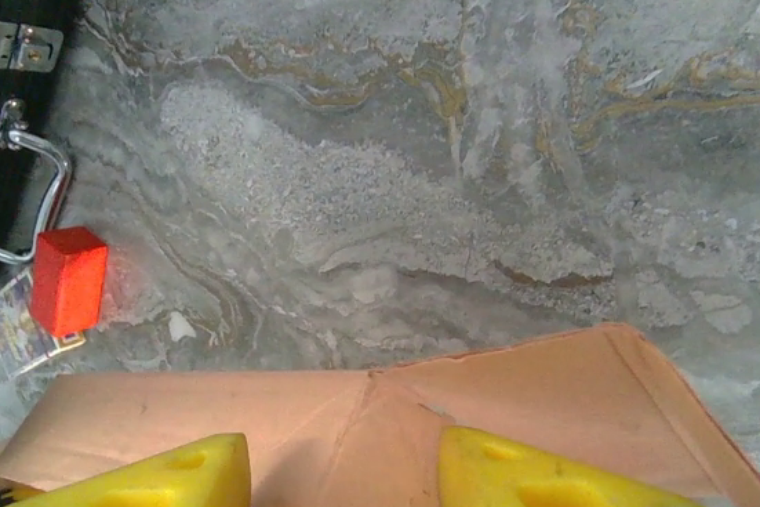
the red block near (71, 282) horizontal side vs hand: left
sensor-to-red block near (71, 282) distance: 0.320 m
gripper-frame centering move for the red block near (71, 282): left: 0.160 m / down: 0.081 m
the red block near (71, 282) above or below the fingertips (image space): above
